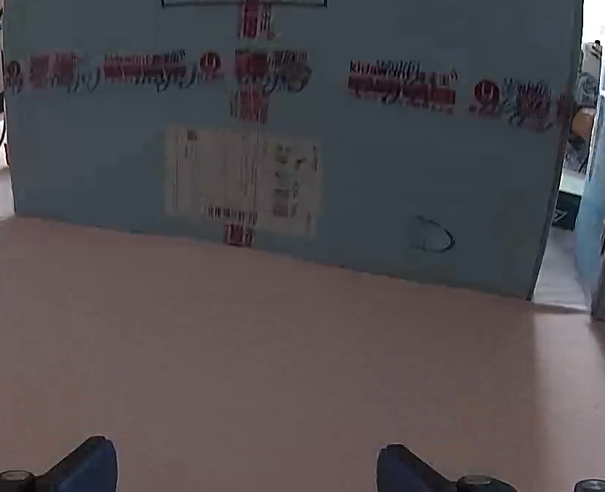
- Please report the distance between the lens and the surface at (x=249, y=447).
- Close to 0.22 m.
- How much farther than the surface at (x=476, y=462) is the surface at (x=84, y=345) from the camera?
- 0.06 m, approximately.
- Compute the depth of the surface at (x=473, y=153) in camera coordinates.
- 0.36 m or so.
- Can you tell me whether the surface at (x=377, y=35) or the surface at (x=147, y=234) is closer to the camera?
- That's the surface at (x=377, y=35).
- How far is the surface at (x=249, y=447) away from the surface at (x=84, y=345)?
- About 0.12 m.
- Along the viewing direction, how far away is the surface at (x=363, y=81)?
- That's 0.37 m.
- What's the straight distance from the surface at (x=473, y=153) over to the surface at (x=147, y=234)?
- 0.27 m or so.
